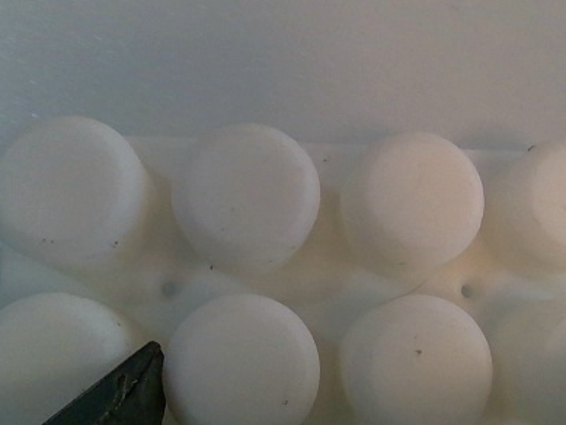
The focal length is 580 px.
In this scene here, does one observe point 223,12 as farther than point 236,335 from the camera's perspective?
Yes

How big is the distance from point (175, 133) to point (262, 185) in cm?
4.1

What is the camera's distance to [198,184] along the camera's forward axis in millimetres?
102

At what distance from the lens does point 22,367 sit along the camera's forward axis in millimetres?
96

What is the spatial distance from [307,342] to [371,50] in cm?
8.0

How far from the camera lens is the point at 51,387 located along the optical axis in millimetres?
95

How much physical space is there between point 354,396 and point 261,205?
0.04 meters

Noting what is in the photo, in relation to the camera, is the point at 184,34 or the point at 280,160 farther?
the point at 184,34

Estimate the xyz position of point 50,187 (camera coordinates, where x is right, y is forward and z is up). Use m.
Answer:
(-0.038, 0.101, 0.004)

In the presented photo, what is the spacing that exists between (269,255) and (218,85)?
0.175 ft

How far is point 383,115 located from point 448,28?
3.1 centimetres

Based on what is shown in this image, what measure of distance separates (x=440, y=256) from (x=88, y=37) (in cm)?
9.4

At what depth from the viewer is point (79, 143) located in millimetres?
103

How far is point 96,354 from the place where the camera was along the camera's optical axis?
0.10 meters

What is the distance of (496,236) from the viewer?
112 millimetres

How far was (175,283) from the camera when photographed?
0.11 m

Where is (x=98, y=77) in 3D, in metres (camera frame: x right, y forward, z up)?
(-0.041, 0.137, 0.030)

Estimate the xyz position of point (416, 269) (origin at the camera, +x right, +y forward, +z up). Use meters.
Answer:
(0.025, 0.106, -0.011)

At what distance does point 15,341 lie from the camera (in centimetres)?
9.8

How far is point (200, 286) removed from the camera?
112mm

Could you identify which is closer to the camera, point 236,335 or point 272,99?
point 236,335
